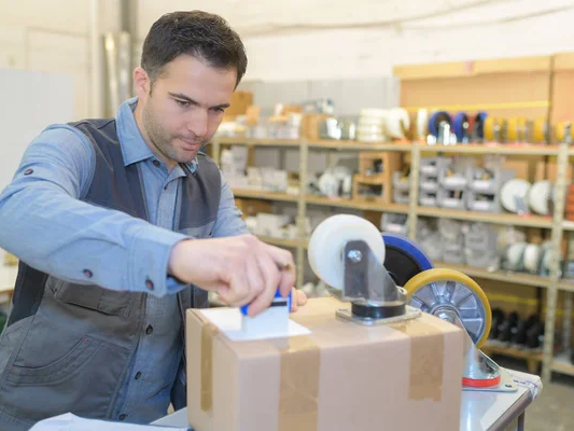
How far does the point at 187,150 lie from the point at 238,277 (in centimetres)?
58

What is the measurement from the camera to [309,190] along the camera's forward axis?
482 centimetres

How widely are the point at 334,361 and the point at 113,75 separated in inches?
207

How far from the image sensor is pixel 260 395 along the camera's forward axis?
86cm

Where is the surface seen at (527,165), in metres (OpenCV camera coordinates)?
(1.62, -0.34, 4.22)

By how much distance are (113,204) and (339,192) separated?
3.41 metres

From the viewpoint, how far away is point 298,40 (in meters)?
5.22

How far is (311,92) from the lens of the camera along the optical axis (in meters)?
5.05

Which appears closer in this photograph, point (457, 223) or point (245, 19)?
point (457, 223)

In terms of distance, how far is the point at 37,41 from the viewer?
537 cm

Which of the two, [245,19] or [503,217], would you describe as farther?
[245,19]

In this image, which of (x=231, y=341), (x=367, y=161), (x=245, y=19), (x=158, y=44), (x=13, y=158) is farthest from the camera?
(x=245, y=19)

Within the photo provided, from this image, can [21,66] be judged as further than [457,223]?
Yes

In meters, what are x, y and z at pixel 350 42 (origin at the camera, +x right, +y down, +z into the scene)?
(0.51, -1.38, 4.96)

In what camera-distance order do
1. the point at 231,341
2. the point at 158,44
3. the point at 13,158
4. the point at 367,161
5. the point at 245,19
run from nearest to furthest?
the point at 231,341
the point at 158,44
the point at 13,158
the point at 367,161
the point at 245,19

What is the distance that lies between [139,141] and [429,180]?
125 inches

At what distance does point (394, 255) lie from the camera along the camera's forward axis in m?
1.52

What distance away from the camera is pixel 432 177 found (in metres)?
4.25

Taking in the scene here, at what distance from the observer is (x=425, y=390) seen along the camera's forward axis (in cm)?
102

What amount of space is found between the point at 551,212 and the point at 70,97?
320 centimetres

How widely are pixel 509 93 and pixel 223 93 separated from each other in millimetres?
3378

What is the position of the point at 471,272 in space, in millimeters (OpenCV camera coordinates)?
(1200, 368, 4057)

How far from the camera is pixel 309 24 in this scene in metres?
5.15
